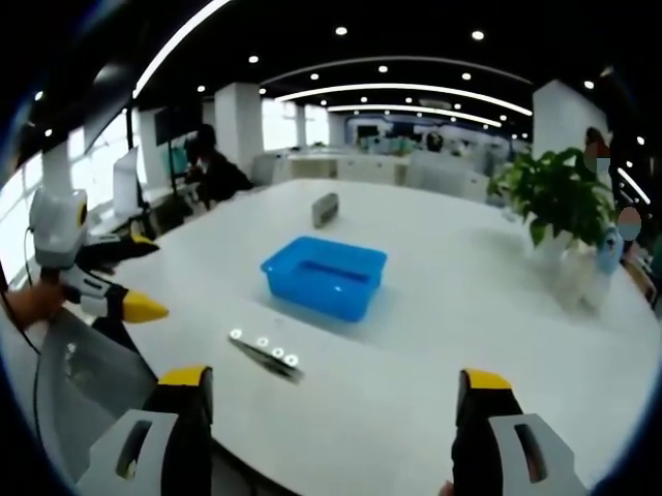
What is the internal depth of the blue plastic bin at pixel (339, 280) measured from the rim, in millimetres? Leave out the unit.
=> 51
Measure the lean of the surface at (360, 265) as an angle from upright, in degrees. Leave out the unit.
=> 9
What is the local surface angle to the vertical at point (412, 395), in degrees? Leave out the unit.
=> 90
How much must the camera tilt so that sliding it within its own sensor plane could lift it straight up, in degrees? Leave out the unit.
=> 28
